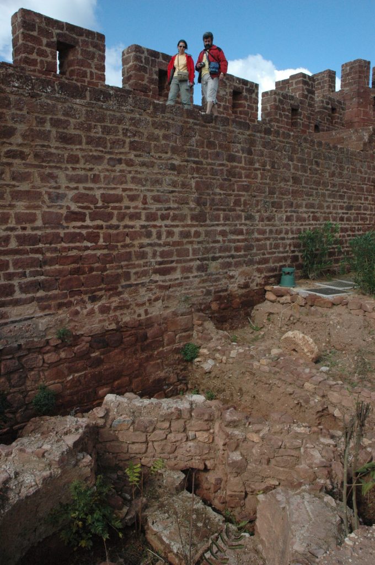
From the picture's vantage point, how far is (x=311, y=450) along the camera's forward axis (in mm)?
4258

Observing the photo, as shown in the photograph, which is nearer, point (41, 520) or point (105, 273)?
point (41, 520)

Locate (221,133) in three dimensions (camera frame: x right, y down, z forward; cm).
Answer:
(51, -221, 668)

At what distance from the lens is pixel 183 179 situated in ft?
20.4

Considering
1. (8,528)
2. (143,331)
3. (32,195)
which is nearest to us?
(8,528)

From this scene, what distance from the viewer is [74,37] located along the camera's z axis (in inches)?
223

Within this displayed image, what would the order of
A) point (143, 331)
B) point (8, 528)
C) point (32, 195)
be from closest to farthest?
1. point (8, 528)
2. point (32, 195)
3. point (143, 331)

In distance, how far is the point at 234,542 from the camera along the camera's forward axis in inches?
146

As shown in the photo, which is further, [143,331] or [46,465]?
[143,331]

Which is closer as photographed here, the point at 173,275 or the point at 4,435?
the point at 4,435

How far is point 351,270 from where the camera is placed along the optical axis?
9438 millimetres

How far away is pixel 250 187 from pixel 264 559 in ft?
17.3

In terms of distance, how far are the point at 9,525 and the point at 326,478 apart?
267cm

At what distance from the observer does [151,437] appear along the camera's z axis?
472 cm

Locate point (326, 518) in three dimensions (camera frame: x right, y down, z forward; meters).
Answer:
(1.05, 1.78, 3.39)

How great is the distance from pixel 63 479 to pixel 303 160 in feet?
22.0

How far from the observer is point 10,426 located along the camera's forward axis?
479 cm

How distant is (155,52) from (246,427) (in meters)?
5.37

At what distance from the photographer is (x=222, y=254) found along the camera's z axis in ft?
22.8

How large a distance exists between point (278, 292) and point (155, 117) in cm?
355

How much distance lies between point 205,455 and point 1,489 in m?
2.10

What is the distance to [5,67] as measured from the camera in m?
4.44

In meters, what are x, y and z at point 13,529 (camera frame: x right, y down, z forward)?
(-1.33, 1.90, 3.44)
